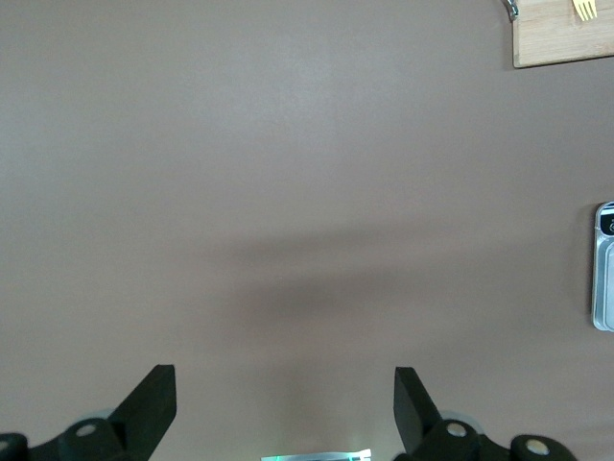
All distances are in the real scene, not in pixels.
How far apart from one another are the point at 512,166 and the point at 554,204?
0.088 meters

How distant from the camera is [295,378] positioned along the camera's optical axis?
61.8 centimetres

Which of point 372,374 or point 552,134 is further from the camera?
point 372,374

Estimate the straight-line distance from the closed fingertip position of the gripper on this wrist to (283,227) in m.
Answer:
0.407

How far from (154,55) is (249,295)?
14.69 inches

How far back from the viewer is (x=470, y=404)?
0.623m

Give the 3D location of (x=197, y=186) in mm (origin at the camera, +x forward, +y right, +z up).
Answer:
(552, -168, 71)

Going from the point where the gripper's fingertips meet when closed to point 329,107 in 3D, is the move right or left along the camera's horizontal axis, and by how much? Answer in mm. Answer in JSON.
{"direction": "right", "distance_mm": 38}

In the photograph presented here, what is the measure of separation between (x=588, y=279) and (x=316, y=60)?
52.9 centimetres

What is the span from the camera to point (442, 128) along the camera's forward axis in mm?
528

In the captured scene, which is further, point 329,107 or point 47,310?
point 47,310

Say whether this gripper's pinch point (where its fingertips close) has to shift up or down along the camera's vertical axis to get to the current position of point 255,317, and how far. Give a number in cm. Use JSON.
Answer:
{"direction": "down", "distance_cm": 7.0}

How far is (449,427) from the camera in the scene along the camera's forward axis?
4.15 inches

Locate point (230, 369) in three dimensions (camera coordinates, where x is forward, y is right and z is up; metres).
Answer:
(0.616, -0.132, -0.223)

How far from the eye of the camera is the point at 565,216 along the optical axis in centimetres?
55.2

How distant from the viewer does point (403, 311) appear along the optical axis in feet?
1.933

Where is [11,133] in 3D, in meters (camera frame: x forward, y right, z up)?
(0.539, -0.437, 0.149)

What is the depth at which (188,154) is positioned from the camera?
54.2 centimetres

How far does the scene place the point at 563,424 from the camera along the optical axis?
627 millimetres

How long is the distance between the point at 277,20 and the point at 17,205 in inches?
18.70

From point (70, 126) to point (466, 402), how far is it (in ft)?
2.491

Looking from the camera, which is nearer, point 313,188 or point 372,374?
point 313,188

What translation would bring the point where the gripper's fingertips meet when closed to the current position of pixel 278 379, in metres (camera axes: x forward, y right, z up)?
(0.455, -0.042, -0.180)

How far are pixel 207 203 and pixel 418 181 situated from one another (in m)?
0.314

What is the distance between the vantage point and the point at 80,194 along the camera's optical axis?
0.557 meters
